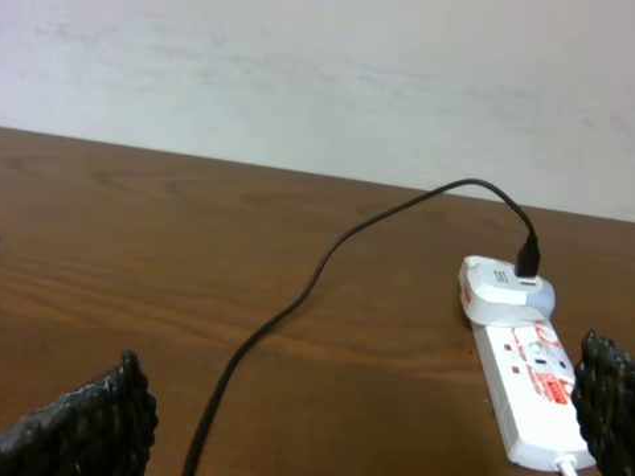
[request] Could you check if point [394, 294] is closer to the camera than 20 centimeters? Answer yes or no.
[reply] No.
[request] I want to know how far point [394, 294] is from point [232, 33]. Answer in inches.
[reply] 15.3 inches.
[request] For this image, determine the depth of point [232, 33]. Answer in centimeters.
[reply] 54.8 centimeters.
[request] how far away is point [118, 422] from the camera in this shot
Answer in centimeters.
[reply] 9.1 centimeters.
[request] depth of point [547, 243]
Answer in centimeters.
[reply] 50.6 centimeters.
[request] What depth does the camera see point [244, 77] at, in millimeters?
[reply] 573 millimeters.
